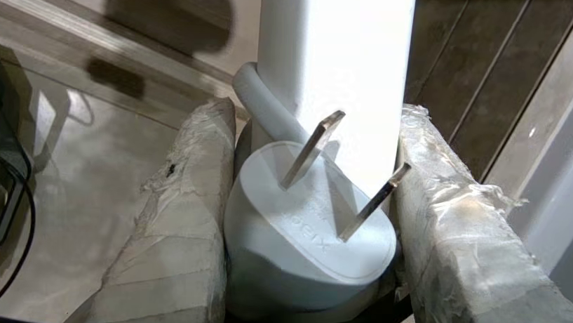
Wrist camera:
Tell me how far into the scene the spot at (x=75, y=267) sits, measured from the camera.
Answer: 92.2 centimeters.
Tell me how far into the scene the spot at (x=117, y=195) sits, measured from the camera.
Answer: 90.4 centimeters.
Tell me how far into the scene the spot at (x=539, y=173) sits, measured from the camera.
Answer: 39.0 centimeters.
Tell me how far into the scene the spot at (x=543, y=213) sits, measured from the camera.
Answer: 39.3 centimeters.
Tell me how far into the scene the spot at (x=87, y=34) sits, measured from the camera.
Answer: 47.4 centimeters.
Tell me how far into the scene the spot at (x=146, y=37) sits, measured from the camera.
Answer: 51.7 centimeters.
